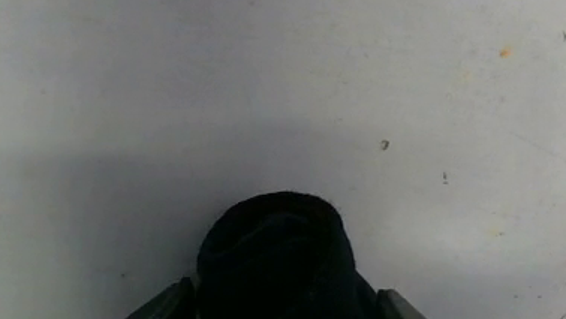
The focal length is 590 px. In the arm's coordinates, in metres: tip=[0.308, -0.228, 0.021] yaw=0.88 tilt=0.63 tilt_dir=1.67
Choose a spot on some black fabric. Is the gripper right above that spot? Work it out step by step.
Black fabric: pixel (288, 307)
Spot straight below the gripper: (284, 299)
Gap right in the picture ≈ -0.003 m
Gap up in the picture ≈ 0.003 m
Picture right, in the arm's axes = (cos(yaw), sin(yaw)) = (cos(0.88), sin(0.88)) = (0.637, 0.771)
Picture up, in the arm's axes = (-sin(yaw), cos(yaw)) = (-0.771, 0.637)
Move = gap right * picture right + gap up * picture up = -0.003 * (0.637, 0.771) + 0.003 * (-0.771, 0.637) = (-0.004, 0.000) m
New position = tip + move = (0.308, -0.228) + (-0.004, 0.000) = (0.304, -0.228) m
Distance to move = sqrt((-0.004)^2 + 0.000^2) = 0.004 m
Lined up (within 0.02 m)? 0.004 < 0.02, so yes
